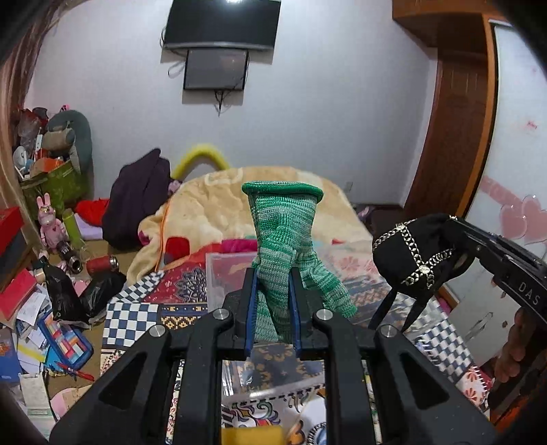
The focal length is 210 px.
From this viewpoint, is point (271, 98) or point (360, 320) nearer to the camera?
point (360, 320)

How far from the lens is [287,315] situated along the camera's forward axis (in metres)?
0.112

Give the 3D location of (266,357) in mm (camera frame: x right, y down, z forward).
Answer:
(-9, 155, 203)

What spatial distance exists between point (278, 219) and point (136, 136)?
152.2 centimetres

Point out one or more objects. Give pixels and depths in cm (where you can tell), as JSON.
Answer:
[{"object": "patterned quilt", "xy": [137, 312], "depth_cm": 22.1}, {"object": "green knitted glove", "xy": [284, 236], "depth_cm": 11.4}, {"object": "clear plastic box", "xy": [229, 274]}, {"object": "wooden wardrobe", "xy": [462, 120]}, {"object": "dark purple garment", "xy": [140, 205], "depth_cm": 61.6}]

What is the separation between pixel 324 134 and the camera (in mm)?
1529

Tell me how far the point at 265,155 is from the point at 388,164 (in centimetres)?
127.9

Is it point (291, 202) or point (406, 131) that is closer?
point (291, 202)

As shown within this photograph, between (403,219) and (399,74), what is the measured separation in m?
1.553

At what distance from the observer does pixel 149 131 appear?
1165 millimetres

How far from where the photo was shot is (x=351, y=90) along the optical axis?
1364 mm

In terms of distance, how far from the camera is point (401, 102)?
150.5 centimetres

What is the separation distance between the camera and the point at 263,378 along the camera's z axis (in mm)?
180

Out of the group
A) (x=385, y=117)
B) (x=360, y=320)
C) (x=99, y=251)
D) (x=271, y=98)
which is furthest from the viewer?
(x=385, y=117)

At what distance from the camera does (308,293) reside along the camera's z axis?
0.301ft

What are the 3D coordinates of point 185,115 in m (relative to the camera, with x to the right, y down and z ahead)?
(-0.592, -0.708, 1.191)

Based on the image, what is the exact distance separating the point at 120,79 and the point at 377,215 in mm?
2569

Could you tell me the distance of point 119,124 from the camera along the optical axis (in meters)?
1.052
